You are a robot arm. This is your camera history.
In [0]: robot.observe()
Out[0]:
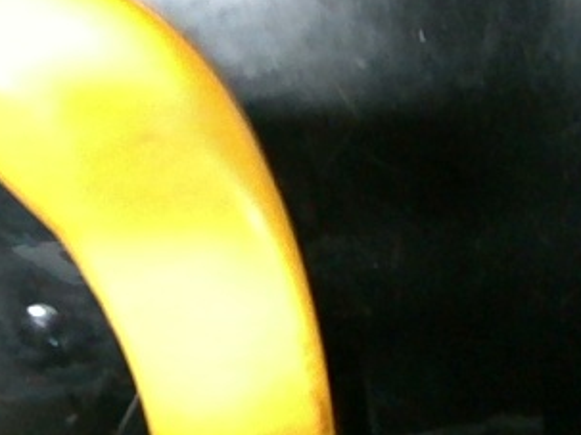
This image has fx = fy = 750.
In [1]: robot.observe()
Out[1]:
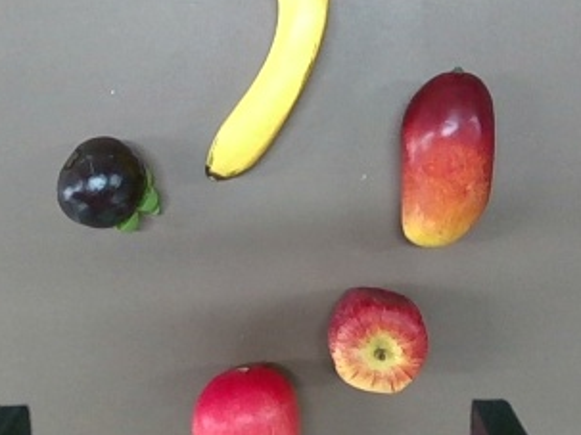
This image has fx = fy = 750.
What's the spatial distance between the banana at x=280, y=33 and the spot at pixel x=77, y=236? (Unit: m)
0.214 m

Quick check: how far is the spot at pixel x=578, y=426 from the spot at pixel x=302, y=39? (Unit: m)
0.359 m

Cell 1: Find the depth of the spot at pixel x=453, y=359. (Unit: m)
0.570 m

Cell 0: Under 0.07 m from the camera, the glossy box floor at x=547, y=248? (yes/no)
no

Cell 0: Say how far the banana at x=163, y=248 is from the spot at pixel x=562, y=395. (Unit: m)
0.107 m

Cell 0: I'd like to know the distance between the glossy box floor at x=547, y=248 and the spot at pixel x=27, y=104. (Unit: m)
0.114 m

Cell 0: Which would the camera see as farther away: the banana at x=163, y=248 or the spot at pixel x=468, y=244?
the spot at pixel x=468, y=244

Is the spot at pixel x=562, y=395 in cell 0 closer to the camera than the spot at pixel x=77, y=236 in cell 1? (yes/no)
yes

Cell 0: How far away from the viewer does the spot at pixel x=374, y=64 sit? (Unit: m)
0.153 m

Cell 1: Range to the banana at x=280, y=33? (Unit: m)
0.495 m

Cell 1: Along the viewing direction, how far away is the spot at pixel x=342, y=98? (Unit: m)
0.530 m

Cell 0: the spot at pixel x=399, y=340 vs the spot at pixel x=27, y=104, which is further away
the spot at pixel x=399, y=340

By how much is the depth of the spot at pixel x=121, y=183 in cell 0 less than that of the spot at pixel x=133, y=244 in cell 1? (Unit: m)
0.442 m

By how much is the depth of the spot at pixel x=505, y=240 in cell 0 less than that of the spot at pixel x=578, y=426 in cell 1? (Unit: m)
0.413 m

